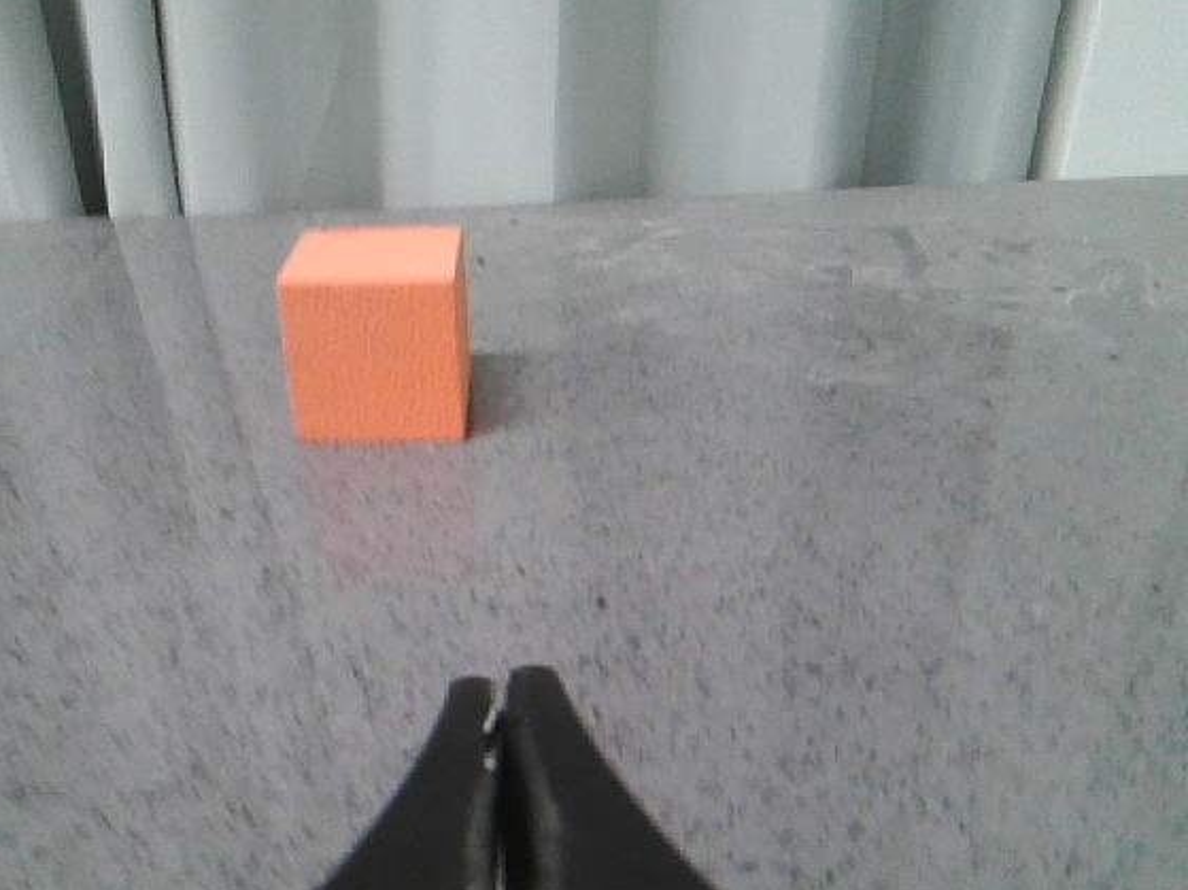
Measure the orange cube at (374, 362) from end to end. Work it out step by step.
Actual size ≈ 8.0 cm
Endpoints: (371, 228), (377, 440)
Size in pixels = √((377 − 371)² + (440 − 228)²) = 212 px
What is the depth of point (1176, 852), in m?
0.208
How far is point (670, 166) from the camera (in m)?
0.658
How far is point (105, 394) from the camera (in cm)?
41.7
